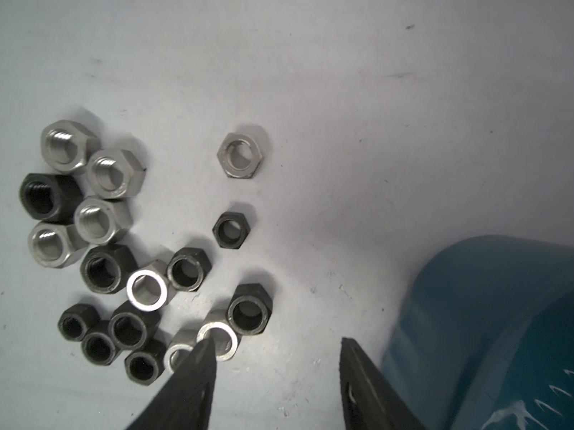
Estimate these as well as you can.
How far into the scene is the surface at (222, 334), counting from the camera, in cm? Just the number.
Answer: 13.7
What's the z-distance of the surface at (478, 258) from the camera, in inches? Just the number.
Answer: 4.4
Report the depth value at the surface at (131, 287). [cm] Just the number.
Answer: 12.9
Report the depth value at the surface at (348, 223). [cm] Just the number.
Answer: 13.6
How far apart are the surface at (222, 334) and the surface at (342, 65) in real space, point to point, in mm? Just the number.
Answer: 151
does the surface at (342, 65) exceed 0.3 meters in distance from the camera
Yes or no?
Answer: No
